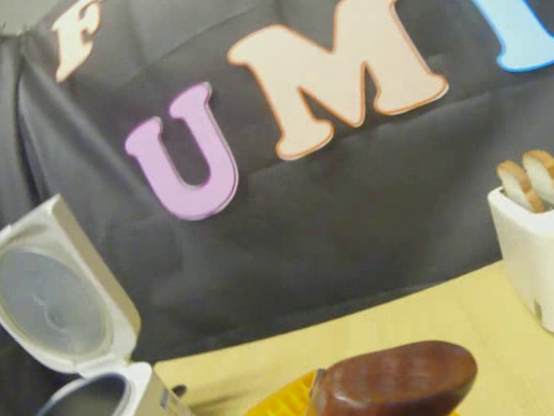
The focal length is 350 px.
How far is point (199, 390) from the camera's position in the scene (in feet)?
1.817

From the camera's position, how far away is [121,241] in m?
0.863

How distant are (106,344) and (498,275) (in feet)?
2.100

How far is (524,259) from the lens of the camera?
1.132ft

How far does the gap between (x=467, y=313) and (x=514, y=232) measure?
6.85 inches

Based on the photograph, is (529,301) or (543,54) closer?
(529,301)

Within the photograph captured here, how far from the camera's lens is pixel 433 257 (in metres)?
0.655

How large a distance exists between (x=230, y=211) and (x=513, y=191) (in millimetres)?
569

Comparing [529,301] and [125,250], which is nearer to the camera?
[529,301]

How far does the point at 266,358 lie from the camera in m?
0.582

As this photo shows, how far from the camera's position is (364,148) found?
0.652 meters

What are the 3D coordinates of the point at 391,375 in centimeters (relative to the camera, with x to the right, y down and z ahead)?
(2.1, 3.7, 5.6)

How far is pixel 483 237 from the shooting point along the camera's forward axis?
60.9 cm

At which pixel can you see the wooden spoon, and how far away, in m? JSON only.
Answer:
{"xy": [383, 411], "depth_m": 0.050}

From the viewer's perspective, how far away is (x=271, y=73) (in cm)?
66.8

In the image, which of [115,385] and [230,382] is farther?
[230,382]

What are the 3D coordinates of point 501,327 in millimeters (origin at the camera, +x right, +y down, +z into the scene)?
(300, 184, 367)

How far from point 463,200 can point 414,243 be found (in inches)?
5.64
